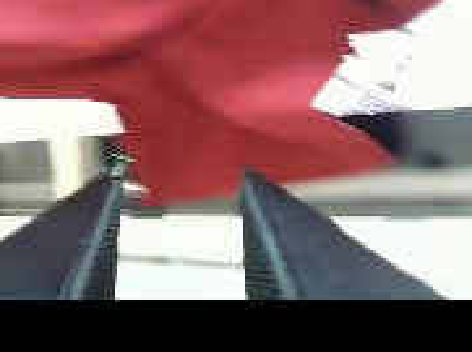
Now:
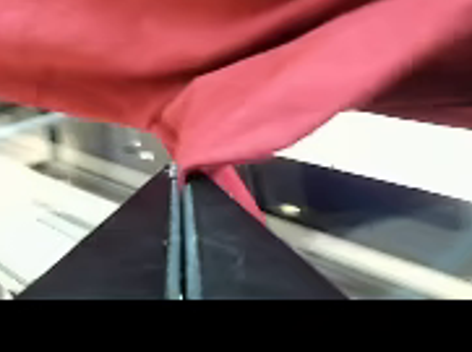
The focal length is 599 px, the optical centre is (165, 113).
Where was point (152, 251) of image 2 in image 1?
on the gripper
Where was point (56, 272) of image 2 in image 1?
on the gripper
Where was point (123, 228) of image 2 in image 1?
on the gripper
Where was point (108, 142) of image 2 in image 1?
[35, 161]
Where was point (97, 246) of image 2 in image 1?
on the gripper
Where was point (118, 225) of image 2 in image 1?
on the gripper
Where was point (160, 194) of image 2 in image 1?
on the gripper
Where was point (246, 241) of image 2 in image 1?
on the gripper
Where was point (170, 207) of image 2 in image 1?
on the gripper
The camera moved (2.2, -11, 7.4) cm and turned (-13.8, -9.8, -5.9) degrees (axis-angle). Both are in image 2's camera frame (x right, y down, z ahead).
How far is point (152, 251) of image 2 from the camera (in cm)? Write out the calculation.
In image 1: it moves with the camera, so can't triangulate
Estimated depth: about 11.2 cm
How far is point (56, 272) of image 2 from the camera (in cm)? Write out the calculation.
In image 1: it moves with the camera, so can't triangulate
Estimated depth: about 10.3 cm
